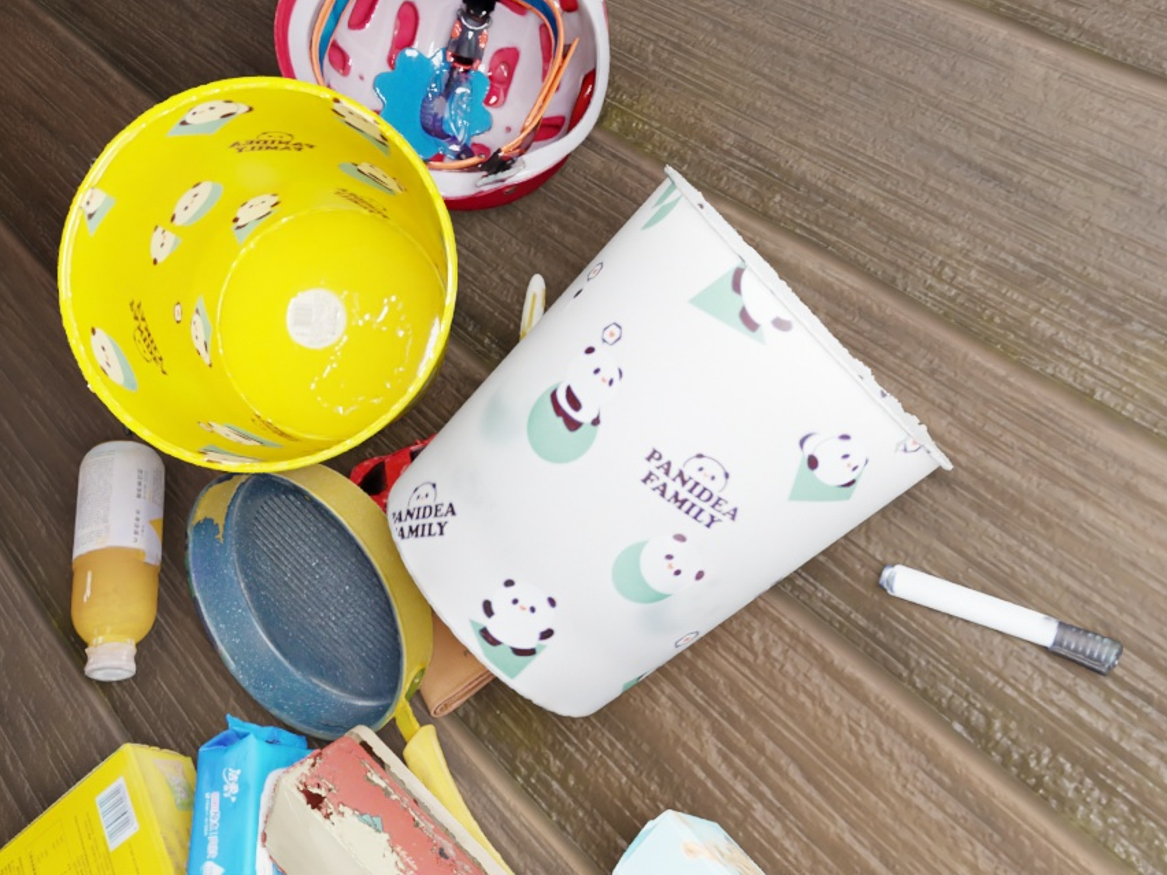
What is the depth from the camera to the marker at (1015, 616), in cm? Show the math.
Opposite edges: (882, 571), (1118, 660)
True size across the view ≈ 13.9 cm
Size in pixels = √((1118 - 882)² + (660 - 571)²) = 252 px
Focal length ≈ 1260 px
Depth = focal length × true size / size in pixels = 1260 × 13.9 / 252 = 69.5 cm
